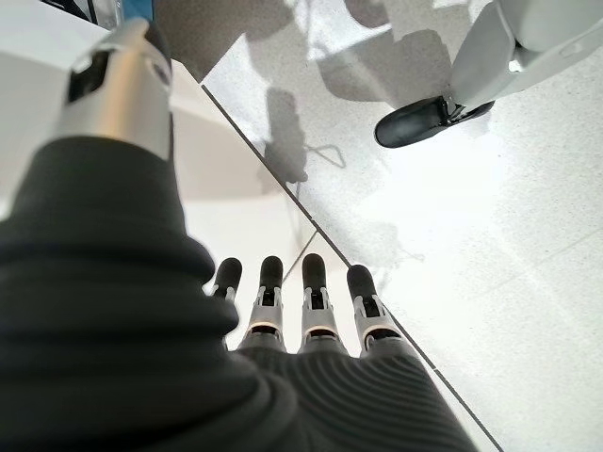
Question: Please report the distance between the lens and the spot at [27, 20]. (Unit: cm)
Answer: 27.7 cm or so.

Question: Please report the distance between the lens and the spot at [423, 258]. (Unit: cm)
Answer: 57.5 cm or so.

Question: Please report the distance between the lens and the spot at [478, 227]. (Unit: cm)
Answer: 54.5 cm or so.

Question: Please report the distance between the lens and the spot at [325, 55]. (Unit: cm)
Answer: 56.5 cm or so.

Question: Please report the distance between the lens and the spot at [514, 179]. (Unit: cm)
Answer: 51.9 cm or so.

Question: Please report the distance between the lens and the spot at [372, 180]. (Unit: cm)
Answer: 57.7 cm or so.

